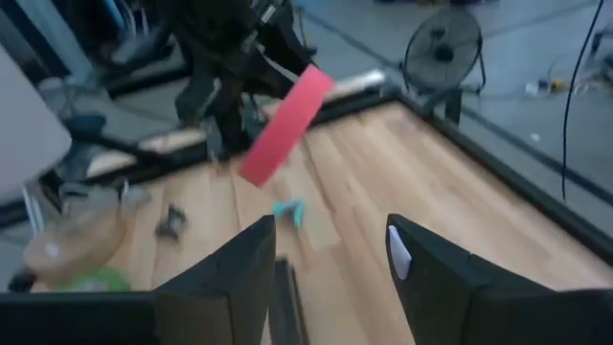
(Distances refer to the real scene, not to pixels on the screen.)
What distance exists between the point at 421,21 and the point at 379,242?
13.090ft

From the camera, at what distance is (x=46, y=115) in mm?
406

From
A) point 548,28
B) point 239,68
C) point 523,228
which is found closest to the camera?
point 239,68

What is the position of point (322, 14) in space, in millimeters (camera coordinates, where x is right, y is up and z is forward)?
(277, 2447, 4748)

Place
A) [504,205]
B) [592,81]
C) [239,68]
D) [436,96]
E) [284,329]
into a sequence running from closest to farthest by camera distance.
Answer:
1. [239,68]
2. [284,329]
3. [504,205]
4. [436,96]
5. [592,81]

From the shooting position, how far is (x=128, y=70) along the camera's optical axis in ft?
3.51

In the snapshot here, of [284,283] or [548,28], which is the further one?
[548,28]

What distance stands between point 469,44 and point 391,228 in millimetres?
2473

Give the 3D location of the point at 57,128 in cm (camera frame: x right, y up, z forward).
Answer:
(-33.5, 6.2, 41.9)

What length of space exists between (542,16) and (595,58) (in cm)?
106.8

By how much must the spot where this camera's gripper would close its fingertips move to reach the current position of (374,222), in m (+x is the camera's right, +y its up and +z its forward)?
(0.090, -0.050, 0.338)

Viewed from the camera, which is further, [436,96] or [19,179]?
[436,96]

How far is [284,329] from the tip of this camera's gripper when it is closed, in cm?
24.0

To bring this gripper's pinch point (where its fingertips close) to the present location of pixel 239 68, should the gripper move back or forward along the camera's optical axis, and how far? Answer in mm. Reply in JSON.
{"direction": "forward", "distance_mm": 141}

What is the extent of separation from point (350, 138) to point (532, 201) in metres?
0.32

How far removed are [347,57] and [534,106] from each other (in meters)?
1.84

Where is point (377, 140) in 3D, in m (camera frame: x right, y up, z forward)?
(0.141, 0.066, 0.597)

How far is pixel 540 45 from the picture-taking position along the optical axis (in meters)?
2.59

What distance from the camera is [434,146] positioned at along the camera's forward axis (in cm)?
55.1

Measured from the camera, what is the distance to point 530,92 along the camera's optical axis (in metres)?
2.09

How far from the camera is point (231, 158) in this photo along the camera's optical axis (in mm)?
648

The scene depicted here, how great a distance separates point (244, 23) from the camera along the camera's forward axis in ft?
0.85

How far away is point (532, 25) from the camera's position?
9.647ft

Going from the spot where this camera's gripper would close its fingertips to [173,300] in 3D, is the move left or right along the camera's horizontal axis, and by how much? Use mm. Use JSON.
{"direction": "left", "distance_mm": 26}

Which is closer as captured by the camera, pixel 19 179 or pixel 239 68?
pixel 239 68

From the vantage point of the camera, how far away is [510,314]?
5.1 cm

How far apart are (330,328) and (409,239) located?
300 millimetres
